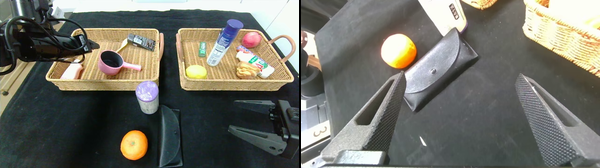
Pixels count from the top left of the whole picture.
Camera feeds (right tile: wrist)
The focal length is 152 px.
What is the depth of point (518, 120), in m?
0.217
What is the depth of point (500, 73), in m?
0.255
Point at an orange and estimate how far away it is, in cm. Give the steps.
Position in the image: (398, 50)
Edges: (385, 40), (411, 62)
Size in pixels = sqrt((411 - 385)**2 + (62 - 40)**2) = 34 px
Actual size ~ 7.4 cm
Distance from the camera = focal length * actual size / size in pixels = 152 * 7.4 / 34 = 33.1 cm
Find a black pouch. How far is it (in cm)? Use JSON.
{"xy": [439, 69], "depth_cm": 27.4}
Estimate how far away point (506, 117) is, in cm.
22.5
